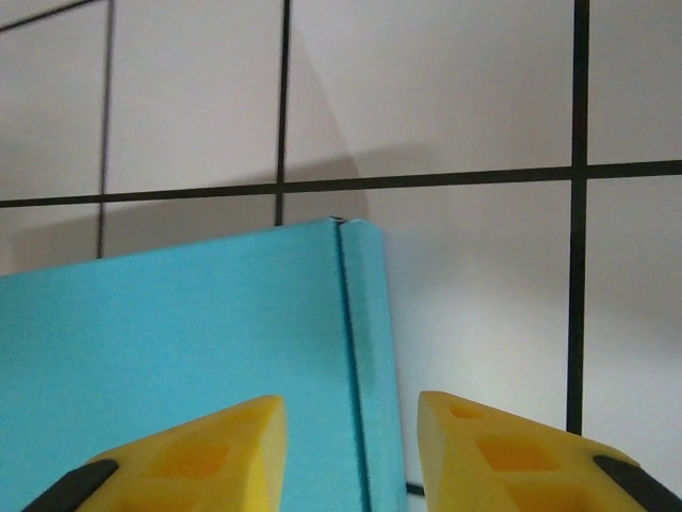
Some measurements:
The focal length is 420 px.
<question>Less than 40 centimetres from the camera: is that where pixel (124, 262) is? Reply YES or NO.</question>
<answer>YES</answer>
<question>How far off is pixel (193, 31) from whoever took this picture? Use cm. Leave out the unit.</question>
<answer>18.0</answer>
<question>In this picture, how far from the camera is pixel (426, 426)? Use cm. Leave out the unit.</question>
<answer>8.3</answer>
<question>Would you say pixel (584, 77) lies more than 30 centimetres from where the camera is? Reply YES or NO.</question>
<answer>NO</answer>
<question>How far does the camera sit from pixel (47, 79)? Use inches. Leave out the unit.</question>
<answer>8.7</answer>
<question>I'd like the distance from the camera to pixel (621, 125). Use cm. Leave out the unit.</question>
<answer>11.6</answer>
